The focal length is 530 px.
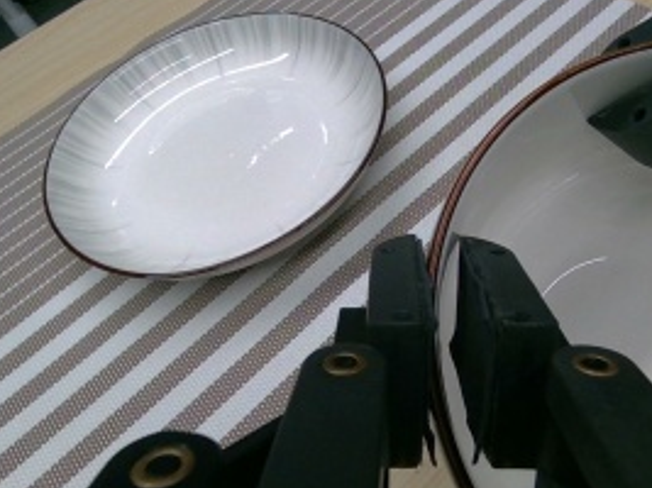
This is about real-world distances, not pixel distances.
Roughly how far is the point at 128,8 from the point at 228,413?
1.141 feet

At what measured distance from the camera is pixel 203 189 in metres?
0.293

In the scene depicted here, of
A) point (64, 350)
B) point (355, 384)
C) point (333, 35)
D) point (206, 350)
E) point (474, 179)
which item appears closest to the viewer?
point (355, 384)

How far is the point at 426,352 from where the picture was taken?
0.074 m

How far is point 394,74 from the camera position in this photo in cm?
31.6

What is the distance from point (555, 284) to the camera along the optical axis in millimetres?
136

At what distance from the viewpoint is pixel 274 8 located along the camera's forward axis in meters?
0.387

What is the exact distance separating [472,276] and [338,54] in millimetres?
248

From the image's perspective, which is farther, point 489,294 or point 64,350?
point 64,350

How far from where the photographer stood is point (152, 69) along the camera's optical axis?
33.5 centimetres

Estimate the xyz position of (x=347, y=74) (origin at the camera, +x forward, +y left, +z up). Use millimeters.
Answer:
(299, -13, 95)

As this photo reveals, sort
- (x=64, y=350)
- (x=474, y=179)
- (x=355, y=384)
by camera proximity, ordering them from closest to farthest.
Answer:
(x=355, y=384), (x=474, y=179), (x=64, y=350)

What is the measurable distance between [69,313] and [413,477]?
188 mm

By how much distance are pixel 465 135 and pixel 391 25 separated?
0.111m

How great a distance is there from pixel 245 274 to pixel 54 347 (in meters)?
0.097

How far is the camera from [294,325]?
0.240 m

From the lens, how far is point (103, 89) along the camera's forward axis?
1.068 feet

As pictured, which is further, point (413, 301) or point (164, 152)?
point (164, 152)

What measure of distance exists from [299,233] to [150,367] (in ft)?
0.302

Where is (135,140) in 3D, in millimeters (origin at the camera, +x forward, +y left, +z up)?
(323, 109, 60)

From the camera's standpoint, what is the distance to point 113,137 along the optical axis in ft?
1.056

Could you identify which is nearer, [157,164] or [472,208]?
[472,208]

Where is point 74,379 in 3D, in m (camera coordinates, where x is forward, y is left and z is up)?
(0.256, 0.114, -0.062)
